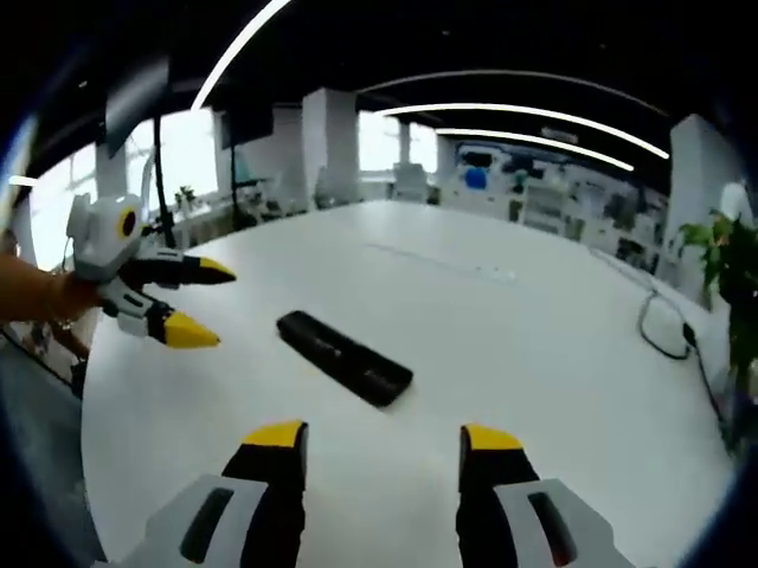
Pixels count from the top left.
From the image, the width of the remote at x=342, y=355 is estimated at 40 millimetres.
